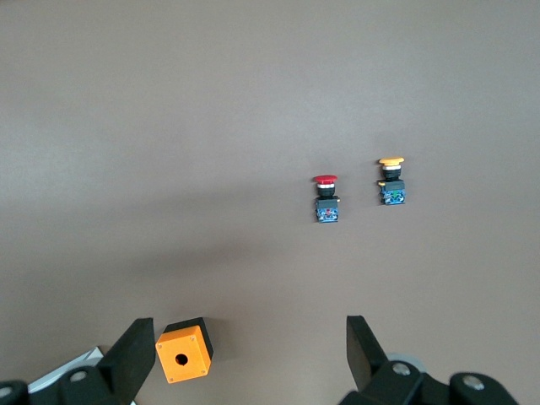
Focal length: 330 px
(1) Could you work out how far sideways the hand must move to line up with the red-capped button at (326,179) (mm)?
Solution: Roughly 106 mm right.
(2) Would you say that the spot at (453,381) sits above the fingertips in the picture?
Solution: No.
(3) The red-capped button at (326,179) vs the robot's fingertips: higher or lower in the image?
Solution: In the image, the red-capped button at (326,179) appears higher than the robot's fingertips.
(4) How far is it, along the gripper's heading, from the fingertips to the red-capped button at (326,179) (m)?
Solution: Approx. 0.387 m.
